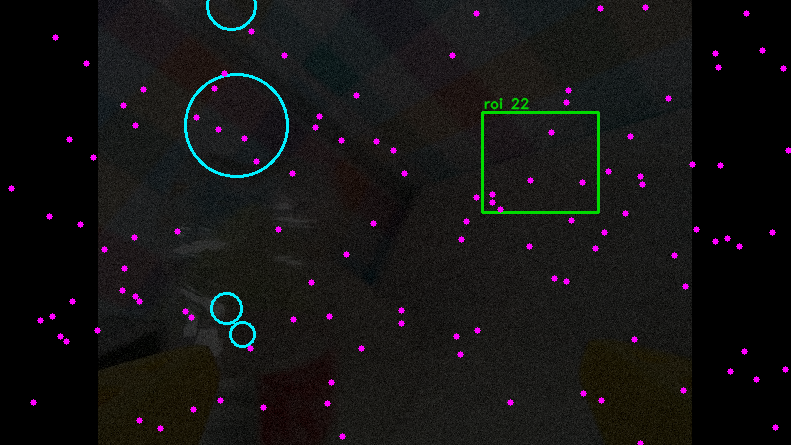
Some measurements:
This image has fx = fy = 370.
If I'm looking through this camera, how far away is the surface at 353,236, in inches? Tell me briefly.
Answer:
About 31.2 inches.
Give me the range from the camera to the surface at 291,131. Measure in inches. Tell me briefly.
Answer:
Close to 28.8 inches.
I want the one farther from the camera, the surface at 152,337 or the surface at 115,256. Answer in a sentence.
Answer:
The surface at 115,256 is deeper.
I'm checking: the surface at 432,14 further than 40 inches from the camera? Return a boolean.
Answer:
false
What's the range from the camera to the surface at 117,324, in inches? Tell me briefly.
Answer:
Roughly 6.1 inches.
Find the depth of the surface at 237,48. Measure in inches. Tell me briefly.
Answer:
About 26.0 inches.
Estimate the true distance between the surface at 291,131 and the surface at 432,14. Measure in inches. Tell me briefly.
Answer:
About 14.7 inches.
